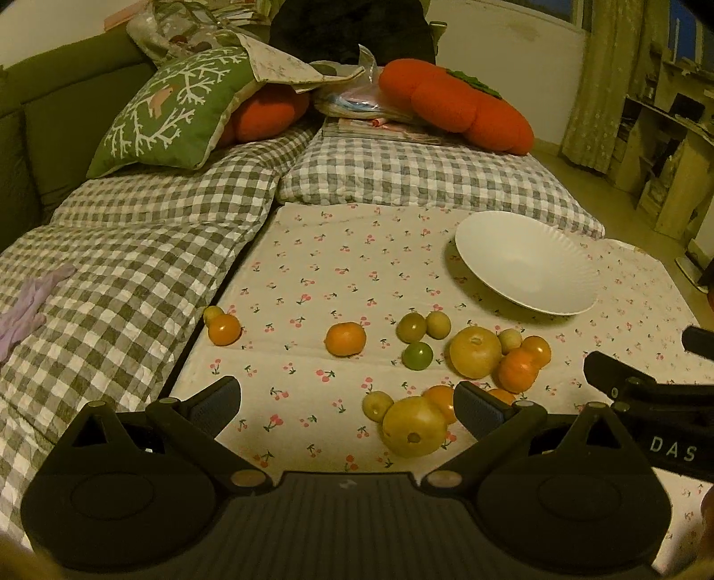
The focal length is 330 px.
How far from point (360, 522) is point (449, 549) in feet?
0.054

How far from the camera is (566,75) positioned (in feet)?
5.123

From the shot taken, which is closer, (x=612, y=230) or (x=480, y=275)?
(x=480, y=275)

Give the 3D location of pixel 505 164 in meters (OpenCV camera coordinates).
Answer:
(0.306, -0.271, 0.548)

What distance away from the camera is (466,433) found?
10.53 inches

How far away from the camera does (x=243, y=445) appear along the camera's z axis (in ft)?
0.855

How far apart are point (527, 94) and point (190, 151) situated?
7.899 feet

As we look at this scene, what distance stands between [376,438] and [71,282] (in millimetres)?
393

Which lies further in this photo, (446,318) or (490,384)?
(446,318)

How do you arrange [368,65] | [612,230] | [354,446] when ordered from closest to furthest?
[354,446] → [368,65] → [612,230]

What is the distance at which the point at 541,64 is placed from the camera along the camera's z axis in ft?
5.180

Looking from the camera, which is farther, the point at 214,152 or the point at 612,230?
the point at 612,230

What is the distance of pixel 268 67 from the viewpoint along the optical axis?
1.695ft

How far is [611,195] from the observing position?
5.298 ft

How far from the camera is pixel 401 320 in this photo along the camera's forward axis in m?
0.342

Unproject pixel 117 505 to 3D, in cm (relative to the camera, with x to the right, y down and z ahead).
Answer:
(-4.4, 3.8, 4.3)

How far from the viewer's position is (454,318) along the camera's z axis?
366mm

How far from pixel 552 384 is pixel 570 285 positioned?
6.24 inches

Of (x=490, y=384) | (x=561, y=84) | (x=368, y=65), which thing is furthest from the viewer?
(x=561, y=84)

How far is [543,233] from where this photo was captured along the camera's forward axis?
437 mm

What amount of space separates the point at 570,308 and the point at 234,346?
38.3 cm

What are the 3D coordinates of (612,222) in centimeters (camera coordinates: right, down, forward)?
(146.6, -45.4, 135.7)

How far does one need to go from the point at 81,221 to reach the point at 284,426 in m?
0.598
